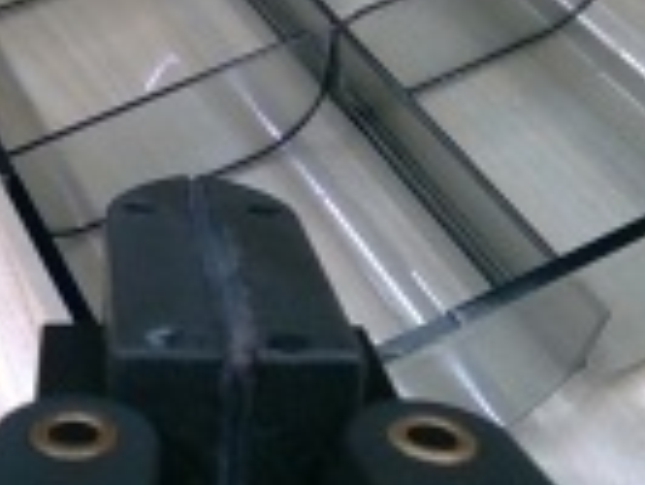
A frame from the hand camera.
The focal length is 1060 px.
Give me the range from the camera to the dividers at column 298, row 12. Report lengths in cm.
It's roughly 21 cm from the lens.
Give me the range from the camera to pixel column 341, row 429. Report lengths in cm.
It's roughly 7 cm from the lens.
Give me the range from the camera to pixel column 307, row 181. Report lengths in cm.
It's roughly 18 cm from the lens.
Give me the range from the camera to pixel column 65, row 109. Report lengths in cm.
It's roughly 19 cm from the lens.
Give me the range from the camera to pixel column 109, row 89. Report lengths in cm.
It's roughly 19 cm from the lens.
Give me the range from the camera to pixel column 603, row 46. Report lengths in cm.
It's roughly 21 cm from the lens.
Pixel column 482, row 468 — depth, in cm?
Depth: 7 cm.
